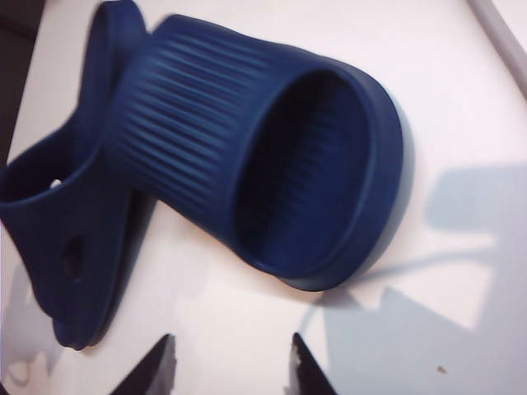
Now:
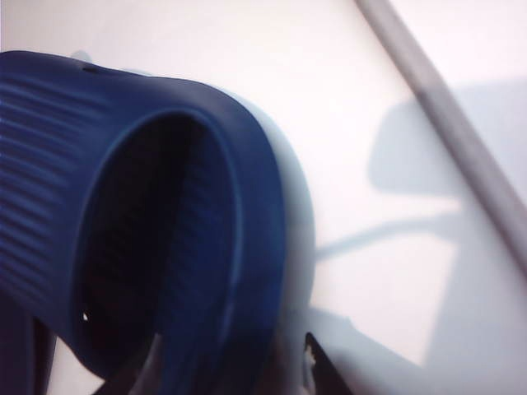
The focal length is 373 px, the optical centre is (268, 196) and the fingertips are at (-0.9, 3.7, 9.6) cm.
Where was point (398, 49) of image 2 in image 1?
[509, 51]
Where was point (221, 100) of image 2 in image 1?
[356, 71]
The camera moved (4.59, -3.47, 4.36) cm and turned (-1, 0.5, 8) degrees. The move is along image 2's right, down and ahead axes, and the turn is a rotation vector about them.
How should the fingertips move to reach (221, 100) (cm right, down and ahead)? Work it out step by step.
Match in image 1: (356, 71)
Lens distortion: small
With the camera's turn undone = (356, 71) rotated by (1, -0.5, -8) degrees = (334, 53)
Shift in x = 334 - 221 = 113 px
Pixels from centre = 334 - 268 = 66 px
Depth = (focal length * move right - pixels from centre * move ahead) / shift = (373 * 4.59 - 66 * 4.36) / 113 = (1712.07 - 287.76) / 113 = 1424.31 / 113 = 12.6 cm
Right of the camera = (x - centre x) * depth / focal length = (221 - 268) * 12.6 / 373 = -1.6 cm
Down from the camera = (y - centre y) * depth / focal length = (100 - 196) * 12.6 / 373 = -3.2 cm
From the fingertips = (right, down, depth) - fingertips = (-1.6, -3.2, 12.6) - (-0.9, 3.7, 9.6) = (-0.7, -6.9, 3.0) cm
Between the fingers? no
